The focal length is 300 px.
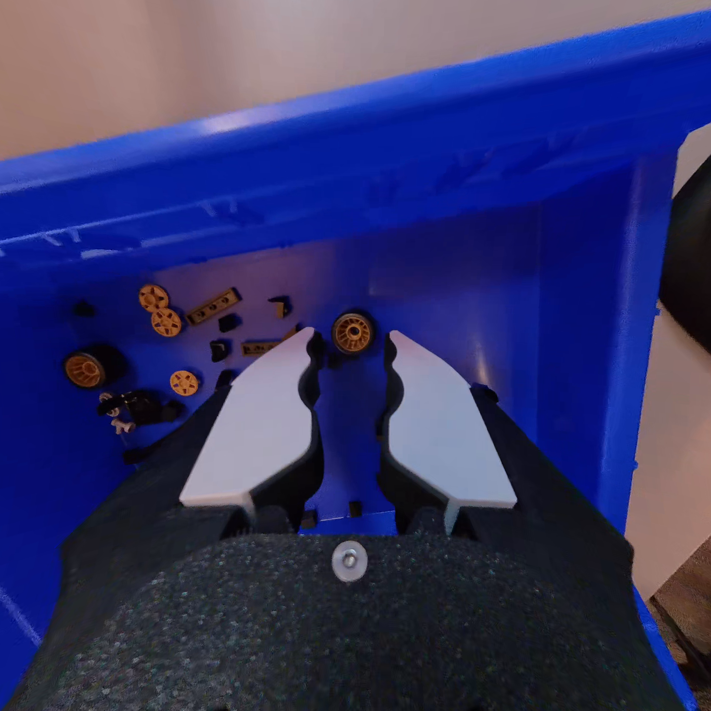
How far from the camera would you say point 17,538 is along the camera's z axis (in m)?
0.135

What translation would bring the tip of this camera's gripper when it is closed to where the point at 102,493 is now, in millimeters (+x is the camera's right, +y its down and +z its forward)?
(-146, 90, 30)

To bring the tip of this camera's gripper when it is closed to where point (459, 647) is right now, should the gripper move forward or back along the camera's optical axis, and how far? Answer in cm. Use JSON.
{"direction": "back", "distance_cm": 10.3}

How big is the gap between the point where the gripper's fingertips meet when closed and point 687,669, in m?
2.127

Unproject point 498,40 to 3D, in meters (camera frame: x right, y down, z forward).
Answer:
(0.063, -0.139, 0.131)

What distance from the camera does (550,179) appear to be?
0.114 meters

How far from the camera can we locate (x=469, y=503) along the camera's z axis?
62mm

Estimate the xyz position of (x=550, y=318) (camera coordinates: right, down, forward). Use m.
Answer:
(0.103, -0.019, 0.157)

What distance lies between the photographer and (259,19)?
0.424ft

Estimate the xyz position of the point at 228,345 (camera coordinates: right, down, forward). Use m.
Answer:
(-0.073, -0.006, 0.172)

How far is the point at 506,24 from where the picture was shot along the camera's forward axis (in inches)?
5.10

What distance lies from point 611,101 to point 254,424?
0.113 metres

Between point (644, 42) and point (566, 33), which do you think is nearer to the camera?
point (644, 42)

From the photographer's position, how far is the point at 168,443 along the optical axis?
74mm

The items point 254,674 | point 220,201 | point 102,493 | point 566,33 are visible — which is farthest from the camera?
point 102,493

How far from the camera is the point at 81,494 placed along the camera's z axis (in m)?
0.163

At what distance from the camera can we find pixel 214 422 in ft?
0.261

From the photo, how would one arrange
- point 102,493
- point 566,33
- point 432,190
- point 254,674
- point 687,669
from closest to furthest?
point 254,674, point 432,190, point 566,33, point 102,493, point 687,669

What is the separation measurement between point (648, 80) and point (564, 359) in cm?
11.8

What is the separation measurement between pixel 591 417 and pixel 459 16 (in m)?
0.189

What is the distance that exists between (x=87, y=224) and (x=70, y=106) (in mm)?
115

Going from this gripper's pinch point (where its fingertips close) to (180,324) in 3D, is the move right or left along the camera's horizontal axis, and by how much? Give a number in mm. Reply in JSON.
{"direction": "left", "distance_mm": 95}

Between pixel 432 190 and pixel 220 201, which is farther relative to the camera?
pixel 432 190

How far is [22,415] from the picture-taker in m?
0.142

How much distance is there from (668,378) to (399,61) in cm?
22.9

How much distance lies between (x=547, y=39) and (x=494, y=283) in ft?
0.344

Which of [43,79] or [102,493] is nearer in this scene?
[43,79]
